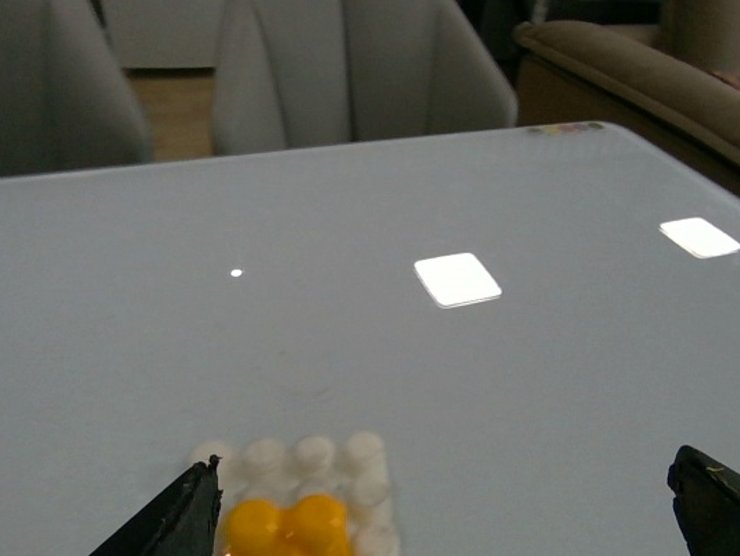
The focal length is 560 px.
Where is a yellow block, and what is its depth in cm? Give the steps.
Position in the image: (286, 542)
Edges: (223, 551), (349, 541)
Apparent size = sqrt((349 - 223)**2 + (551 - 541)**2) = 126 px
Physical size ~ 5.8 cm
Distance from the camera = focal length * physical size / apparent size = 560 * 5.8 / 126 = 25.8 cm
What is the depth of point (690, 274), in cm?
55.8
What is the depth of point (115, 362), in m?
0.404
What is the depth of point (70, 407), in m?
0.371
